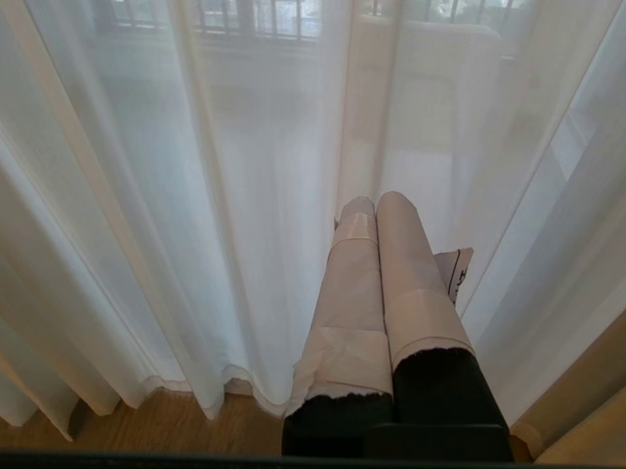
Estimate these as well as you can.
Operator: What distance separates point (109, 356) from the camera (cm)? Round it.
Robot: 98 cm
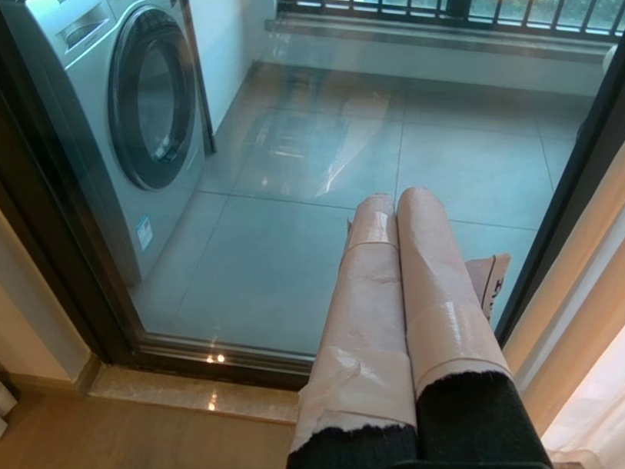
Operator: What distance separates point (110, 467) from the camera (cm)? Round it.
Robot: 117 cm
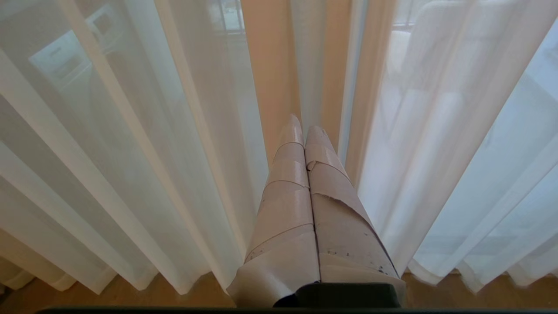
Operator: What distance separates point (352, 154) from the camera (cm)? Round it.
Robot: 61 cm
